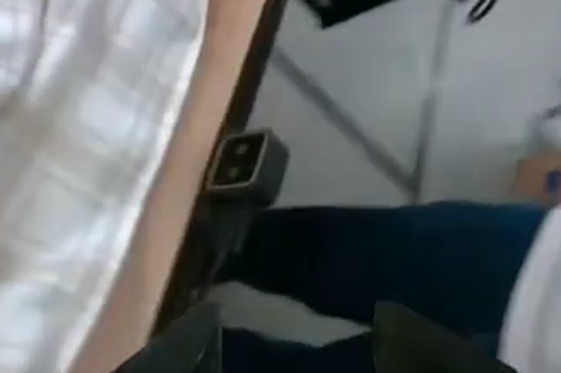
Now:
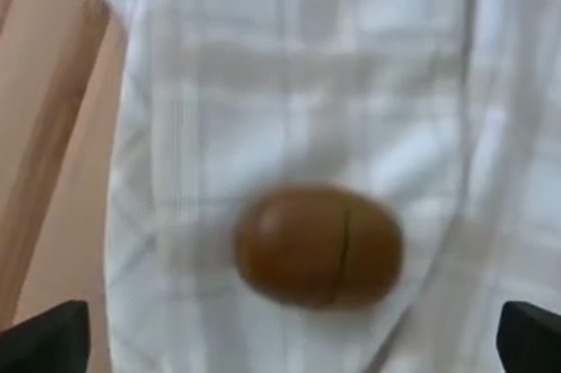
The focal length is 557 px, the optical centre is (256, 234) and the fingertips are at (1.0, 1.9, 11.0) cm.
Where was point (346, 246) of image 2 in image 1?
out of view
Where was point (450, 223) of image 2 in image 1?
[10, 94]
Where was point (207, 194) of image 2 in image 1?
out of view
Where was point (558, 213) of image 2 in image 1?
[106, 128]
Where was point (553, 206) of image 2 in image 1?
[103, 121]
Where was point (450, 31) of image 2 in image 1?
out of view
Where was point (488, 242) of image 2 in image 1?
[44, 130]
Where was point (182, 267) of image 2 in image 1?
out of view
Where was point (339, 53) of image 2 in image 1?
out of view
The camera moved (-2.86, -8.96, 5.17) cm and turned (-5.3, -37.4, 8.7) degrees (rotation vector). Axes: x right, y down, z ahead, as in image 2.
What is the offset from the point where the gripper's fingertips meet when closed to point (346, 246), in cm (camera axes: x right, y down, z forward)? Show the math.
In image 1: out of view, so can't triangulate
Depth ≈ 19.6 cm
Right of the camera = (x − centre x) × depth ÷ focal length = (346 − 256) × 19.6 ÷ 557 = 3.2 cm
Down from the camera = (y − centre y) × depth ÷ focal length = (246 − 234) × 19.6 ÷ 557 = 0.4 cm
Offset = (right, down, depth) − fingertips = (3.2, 0.4, 19.6) − (1.0, 1.9, 11.0) = (2.2, -1.5, 8.6) cm
Between the fingers? no
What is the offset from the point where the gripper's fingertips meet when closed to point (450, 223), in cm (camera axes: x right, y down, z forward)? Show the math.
In image 1: (10, 94)
Lens distortion: small
With the camera's turn undone = (10, 94) rotated by (5.3, 37.4, -8.7) degrees = (366, 58)
Disparity in y = 58 − 223 = -165 px
Pixels from centre = 58 − 234 = -176 px
Depth = (focal length × move down − pixels from centre × move ahead) ÷ disparity = (557 × (-8.96) − (-176) × 5.17) ÷ (-165) = (-4990.72 − (-909.92)) ÷ (-165) = -4080.8 ÷ (-165) = 24.7 cm
Right of the camera = (x − centre x) × depth ÷ focal length = (450 − 256) × 24.7 ÷ 557 = 8.6 cm
Down from the camera = (y − centre y) × depth ÷ focal length = (223 − 234) × 24.7 ÷ 557 = -0.5 cm
Offset = (right, down, depth) − fingertips = (8.6, -0.5, 24.7) − (1.0, 1.9, 11.0) = (7.6, -2.4, 13.7) cm
Between the fingers? no
